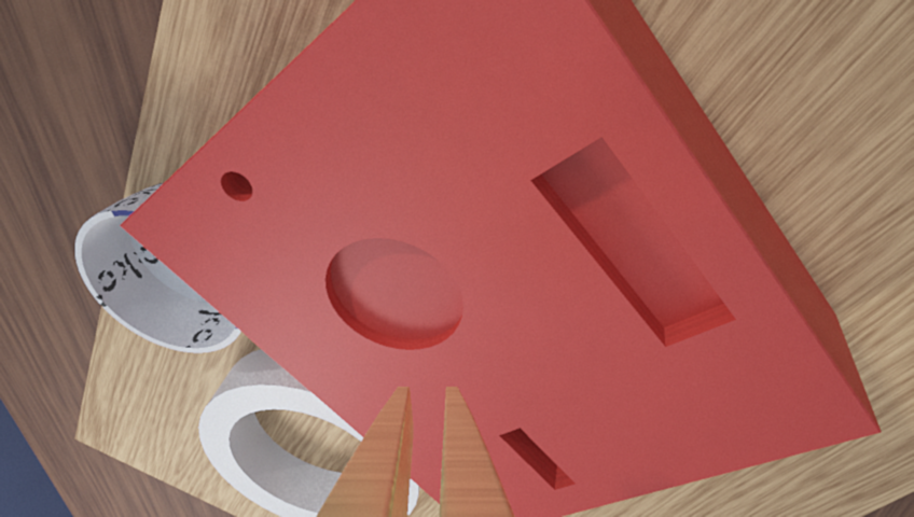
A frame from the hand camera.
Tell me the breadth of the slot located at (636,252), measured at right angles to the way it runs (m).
0.02 m.
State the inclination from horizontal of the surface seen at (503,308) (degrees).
0°.
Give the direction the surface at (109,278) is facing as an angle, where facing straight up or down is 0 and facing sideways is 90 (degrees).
83°.
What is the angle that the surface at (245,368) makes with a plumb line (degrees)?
1°.
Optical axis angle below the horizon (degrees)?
52°.
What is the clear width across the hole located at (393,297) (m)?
0.04 m.
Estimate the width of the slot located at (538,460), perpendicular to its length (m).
0.01 m.
